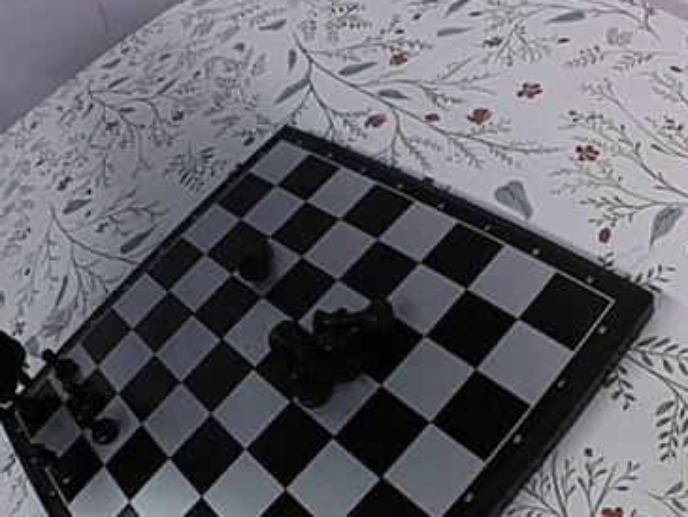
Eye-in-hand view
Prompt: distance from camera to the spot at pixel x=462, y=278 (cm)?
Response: 31.3cm

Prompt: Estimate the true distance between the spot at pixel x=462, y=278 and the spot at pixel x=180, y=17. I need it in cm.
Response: 55.4cm

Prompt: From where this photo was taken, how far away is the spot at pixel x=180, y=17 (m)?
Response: 0.709m

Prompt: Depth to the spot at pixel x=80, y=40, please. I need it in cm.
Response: 76.5cm

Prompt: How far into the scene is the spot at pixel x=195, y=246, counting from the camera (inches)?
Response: 15.8in

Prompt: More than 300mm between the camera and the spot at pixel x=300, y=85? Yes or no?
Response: yes

